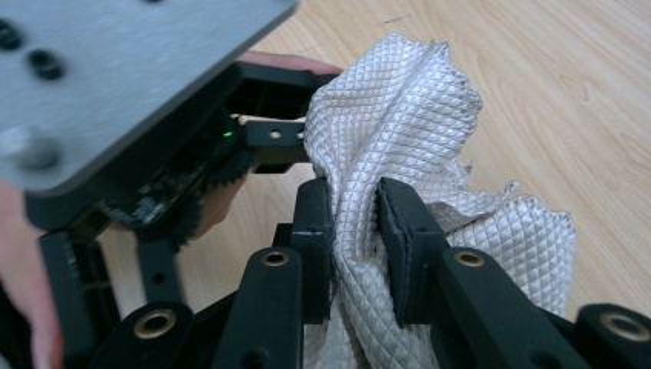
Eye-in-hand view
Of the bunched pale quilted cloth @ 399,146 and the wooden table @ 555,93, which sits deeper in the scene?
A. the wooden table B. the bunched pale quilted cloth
A.
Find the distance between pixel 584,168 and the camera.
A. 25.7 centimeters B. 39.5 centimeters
A.
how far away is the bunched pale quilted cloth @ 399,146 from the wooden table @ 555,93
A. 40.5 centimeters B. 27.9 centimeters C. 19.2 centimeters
B.
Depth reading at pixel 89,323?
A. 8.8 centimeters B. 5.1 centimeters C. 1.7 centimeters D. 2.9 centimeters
A.
